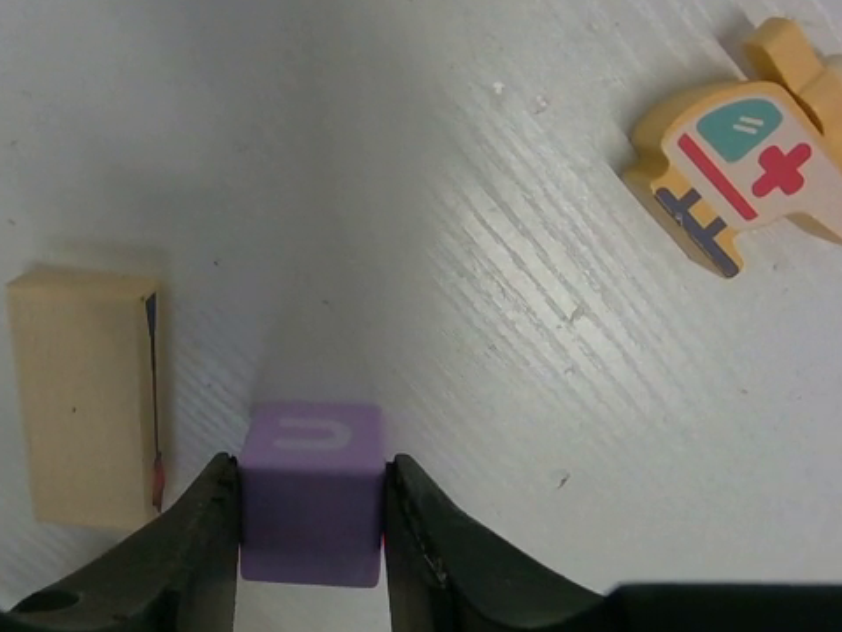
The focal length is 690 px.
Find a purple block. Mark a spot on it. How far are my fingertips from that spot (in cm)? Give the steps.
Where the fingertips would meet: pixel (311, 469), depth ≈ 14.9 cm
Purple block: pixel (314, 460), depth ≈ 13.4 cm
Ahead = object depth − fingertip depth = 13.4 − 14.9 = -1.5 cm
Right of the fingertips ≈ 0.1 cm
Down from the fingertips ≈ -0.4 cm
Distance = √(ahead² + right² + down²) = √((-1.5)² + 0.1² + (-0.4)²) = 1.6 cm
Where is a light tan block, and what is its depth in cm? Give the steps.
Position in the image: (85, 334)
Opposite edges: (21, 401), (157, 397)
Size in the image = √((157 − 21)² + (401 − 397)²) = 136 px
True size ≈ 3.0 cm
Depth = focal length × true size / size in the image = 690 × 3.0 / 136 = 15.2 cm
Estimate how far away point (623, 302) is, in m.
0.150
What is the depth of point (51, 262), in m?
0.154
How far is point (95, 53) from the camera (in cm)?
13.8
